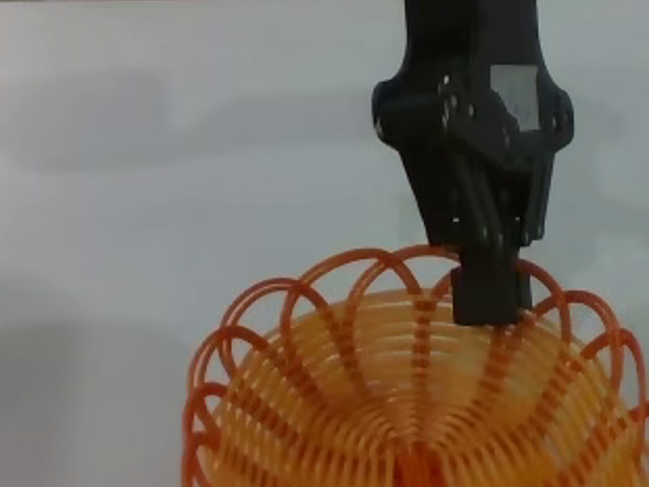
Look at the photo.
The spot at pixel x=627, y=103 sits 0.67 m from the camera.
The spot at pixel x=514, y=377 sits 0.39 m from the camera.
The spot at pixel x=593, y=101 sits 0.67 m from the camera.
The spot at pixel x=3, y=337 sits 0.46 m from the camera.
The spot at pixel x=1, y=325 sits 0.47 m from the camera.
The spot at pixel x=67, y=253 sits 0.52 m from the camera.
